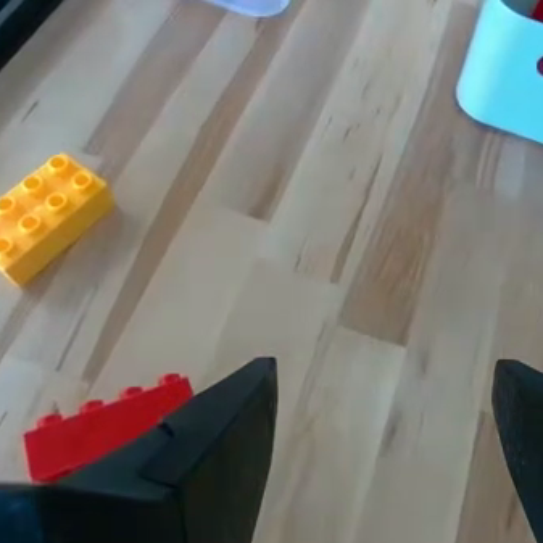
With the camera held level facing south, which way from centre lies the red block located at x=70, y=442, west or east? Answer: east
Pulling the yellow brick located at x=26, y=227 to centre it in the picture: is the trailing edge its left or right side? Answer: left
